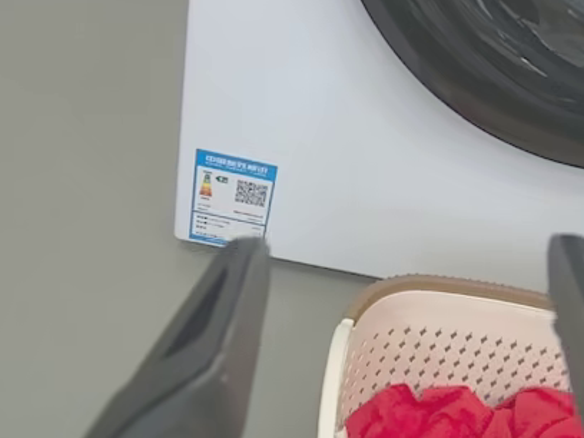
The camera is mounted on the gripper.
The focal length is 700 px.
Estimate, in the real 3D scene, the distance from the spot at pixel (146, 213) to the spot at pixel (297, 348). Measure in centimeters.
About 22.6 cm apart.
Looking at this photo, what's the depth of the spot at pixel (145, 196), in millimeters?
About 789 mm.
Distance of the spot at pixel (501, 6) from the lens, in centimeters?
Somewhere near 47.5 cm.
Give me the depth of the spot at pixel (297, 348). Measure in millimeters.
Maybe 665 mm.
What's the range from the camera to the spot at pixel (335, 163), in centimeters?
It's about 61.9 cm away.
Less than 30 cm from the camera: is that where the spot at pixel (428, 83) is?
Nope.
